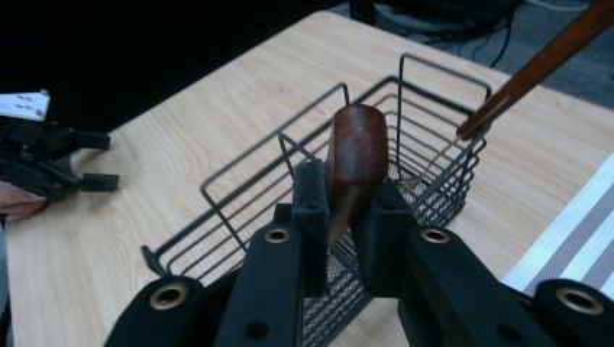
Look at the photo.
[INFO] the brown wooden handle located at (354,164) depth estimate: 7.2cm
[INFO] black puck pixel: not found
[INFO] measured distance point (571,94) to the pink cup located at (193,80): no pink cup in this image
